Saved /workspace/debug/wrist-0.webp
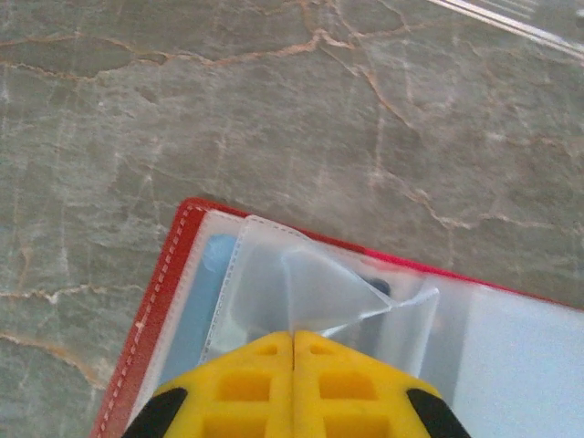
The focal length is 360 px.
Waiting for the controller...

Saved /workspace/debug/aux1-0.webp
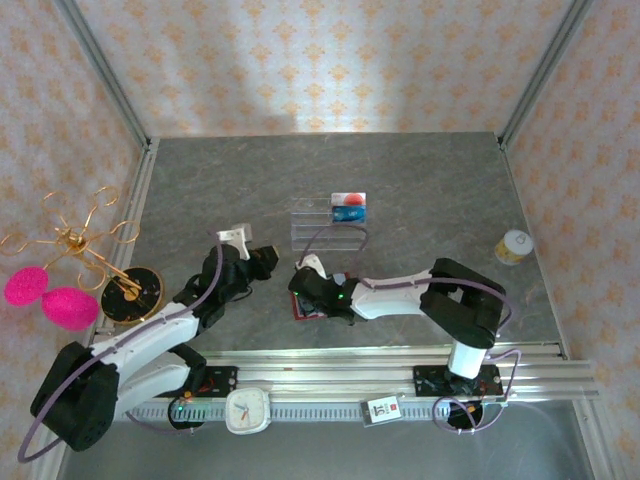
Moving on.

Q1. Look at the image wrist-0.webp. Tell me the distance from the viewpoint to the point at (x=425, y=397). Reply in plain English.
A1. About 6.1 centimetres from the camera.

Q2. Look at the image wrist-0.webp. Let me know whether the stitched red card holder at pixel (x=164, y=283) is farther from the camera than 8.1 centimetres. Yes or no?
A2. yes

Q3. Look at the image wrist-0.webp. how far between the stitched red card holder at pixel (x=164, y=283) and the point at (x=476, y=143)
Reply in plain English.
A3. Straight line: 10.7 centimetres.

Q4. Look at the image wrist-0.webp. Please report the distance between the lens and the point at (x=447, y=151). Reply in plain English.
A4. The point at (x=447, y=151) sits about 11.2 centimetres away.

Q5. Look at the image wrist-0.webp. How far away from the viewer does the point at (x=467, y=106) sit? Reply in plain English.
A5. Depth: 11.4 centimetres.

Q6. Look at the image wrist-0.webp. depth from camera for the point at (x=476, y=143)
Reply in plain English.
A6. Looks like 11.2 centimetres.

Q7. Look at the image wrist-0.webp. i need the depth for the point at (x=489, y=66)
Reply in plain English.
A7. Somewhere near 11.6 centimetres.

